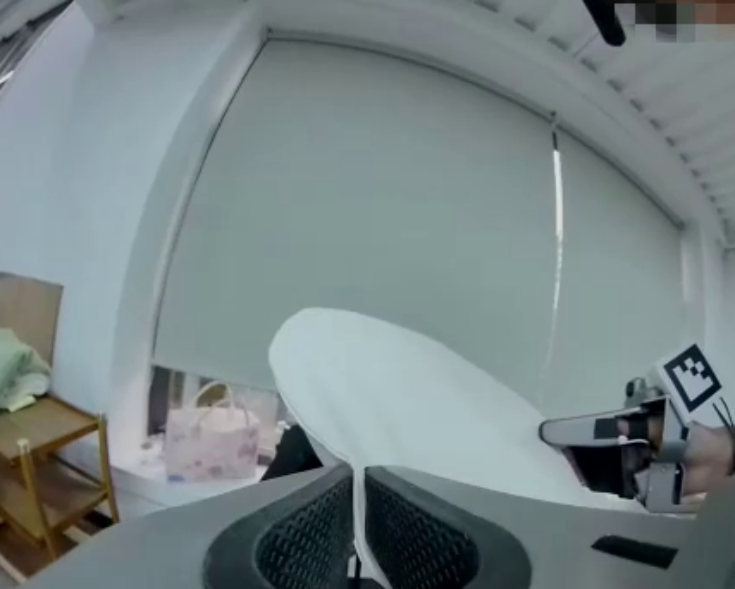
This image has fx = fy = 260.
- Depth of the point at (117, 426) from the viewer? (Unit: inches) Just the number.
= 24.5
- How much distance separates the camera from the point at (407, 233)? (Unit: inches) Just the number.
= 41.3
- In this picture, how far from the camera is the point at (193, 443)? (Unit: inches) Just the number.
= 25.5
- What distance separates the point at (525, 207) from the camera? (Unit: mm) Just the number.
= 1166
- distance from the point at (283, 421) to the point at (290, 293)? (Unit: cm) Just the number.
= 65.0
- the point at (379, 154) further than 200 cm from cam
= no
